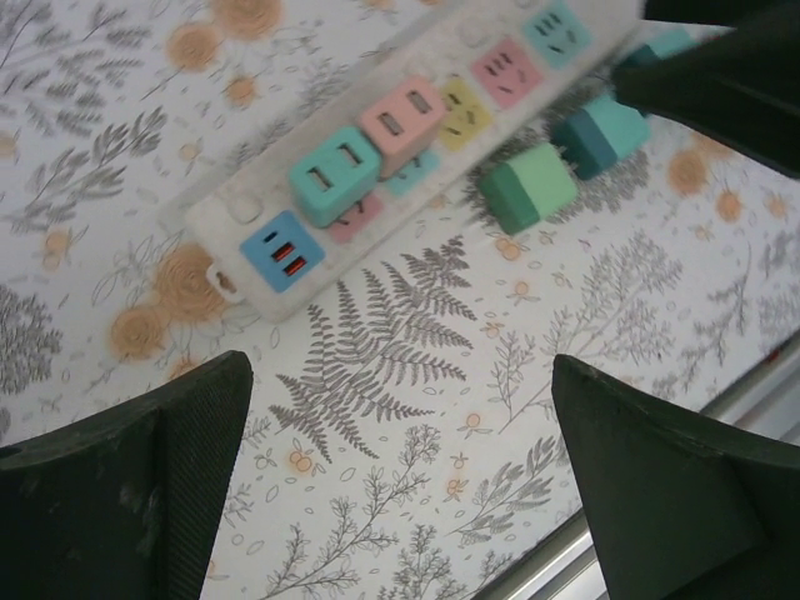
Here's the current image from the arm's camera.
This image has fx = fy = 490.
Not the length, the width: how wide is the plug at (x=401, y=124)? (in centimeters) Leave out the unit.
3.9
